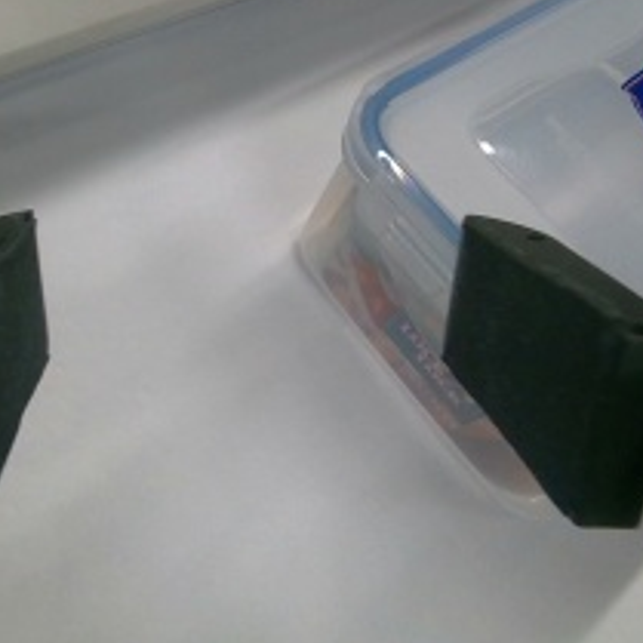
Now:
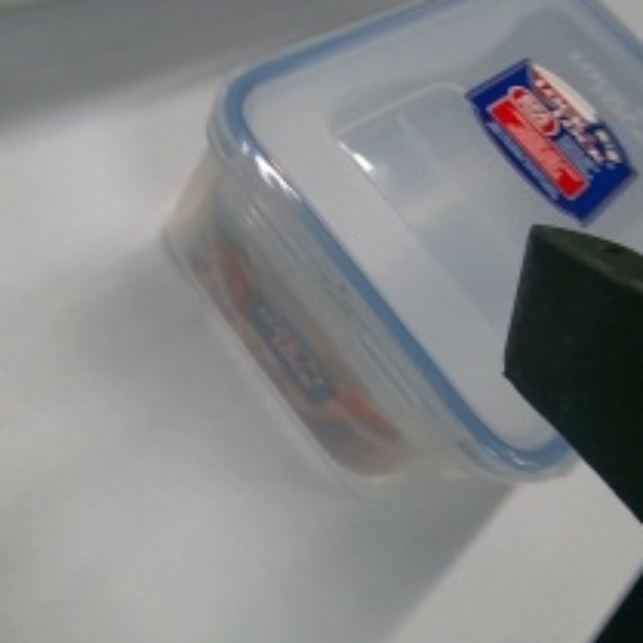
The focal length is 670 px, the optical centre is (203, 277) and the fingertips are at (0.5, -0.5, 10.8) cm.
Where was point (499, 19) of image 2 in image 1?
out of view
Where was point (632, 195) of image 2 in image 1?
out of view
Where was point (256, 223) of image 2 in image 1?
[395, 237]
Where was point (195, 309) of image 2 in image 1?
[332, 326]
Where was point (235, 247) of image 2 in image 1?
[374, 263]
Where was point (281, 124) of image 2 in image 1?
[418, 130]
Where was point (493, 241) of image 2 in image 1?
out of view
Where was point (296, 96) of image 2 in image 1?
[434, 100]
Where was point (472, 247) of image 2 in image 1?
[623, 242]
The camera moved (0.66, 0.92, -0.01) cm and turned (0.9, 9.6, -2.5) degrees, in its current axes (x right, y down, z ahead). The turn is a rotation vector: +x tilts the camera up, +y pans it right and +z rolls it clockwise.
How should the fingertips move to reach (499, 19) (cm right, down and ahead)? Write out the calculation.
In image 1: out of view, so can't triangulate
Depth by eye ≈ 22.6 cm
Right of the camera ≈ 10.1 cm
Down from the camera ≈ -8.8 cm
From the fingertips = (right, down, depth) - fingertips = (10.1, -8.8, 22.6) - (0.5, -0.5, 10.8) = (9.6, -8.3, 11.8) cm
Between the fingers? no
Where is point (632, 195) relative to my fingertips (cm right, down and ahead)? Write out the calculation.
In image 1: out of view, so can't triangulate
Depth by eye ≈ 20.5 cm
Right of the camera = (x - centre x) · depth / focal length = (632 - 203) · 20.5 / 670 = 13.1 cm
Down from the camera = (y - centre y) · depth / focal length = (195 - 277) · 20.5 / 670 = -2.5 cm
From the fingertips = (right, down, depth) - fingertips = (13.1, -2.5, 20.5) - (0.5, -0.5, 10.8) = (12.6, -2.0, 9.7) cm
Between the fingers? no
